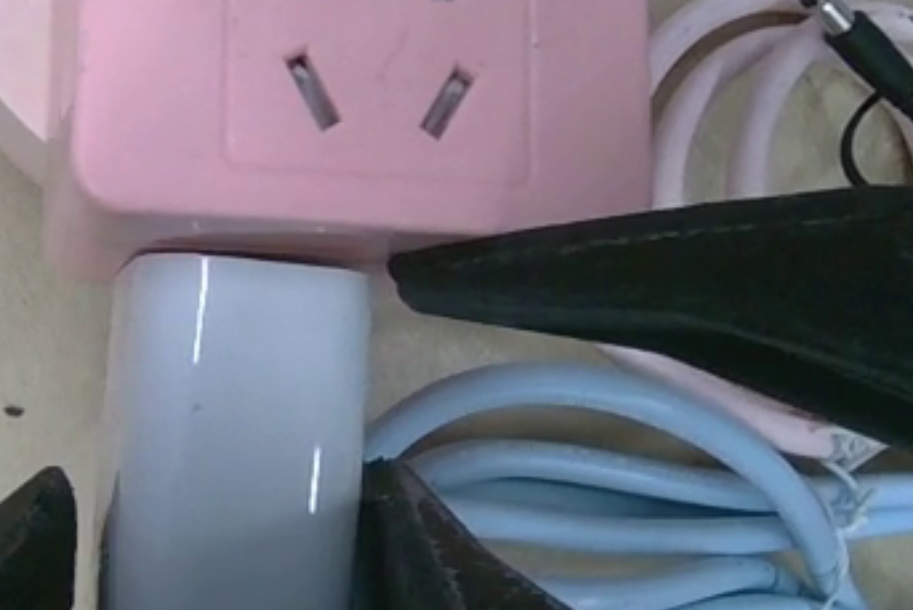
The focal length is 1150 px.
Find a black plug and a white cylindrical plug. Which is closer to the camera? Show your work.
Black plug: at (861, 41), depth ≈ 21.1 cm
White cylindrical plug: at (240, 334), depth ≈ 11.9 cm
Comparison: 11.9 < 21.1
Answer: white cylindrical plug
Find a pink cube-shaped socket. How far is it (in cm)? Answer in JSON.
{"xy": [350, 1], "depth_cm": 11.1}
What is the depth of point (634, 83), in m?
0.117
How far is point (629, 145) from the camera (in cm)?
11.6
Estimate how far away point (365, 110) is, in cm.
11.1
